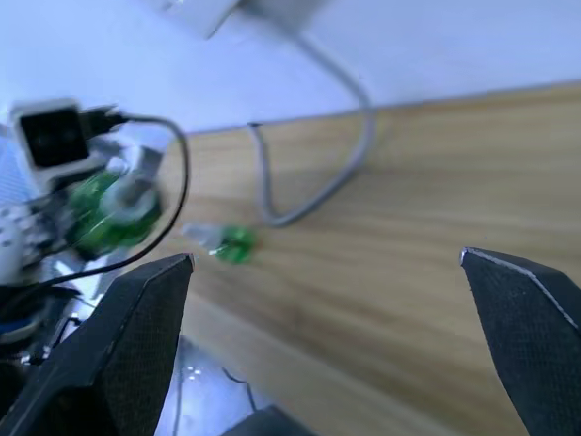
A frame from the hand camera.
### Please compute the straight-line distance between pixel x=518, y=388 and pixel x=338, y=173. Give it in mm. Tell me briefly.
Roughly 331 millimetres in a straight line.

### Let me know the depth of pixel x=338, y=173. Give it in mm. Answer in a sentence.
That's 399 millimetres.

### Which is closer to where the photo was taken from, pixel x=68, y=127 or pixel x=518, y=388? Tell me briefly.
Pixel x=518, y=388.

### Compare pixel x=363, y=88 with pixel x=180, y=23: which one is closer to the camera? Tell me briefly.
Pixel x=180, y=23, it seems.

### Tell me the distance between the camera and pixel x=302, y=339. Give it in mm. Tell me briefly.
About 362 millimetres.

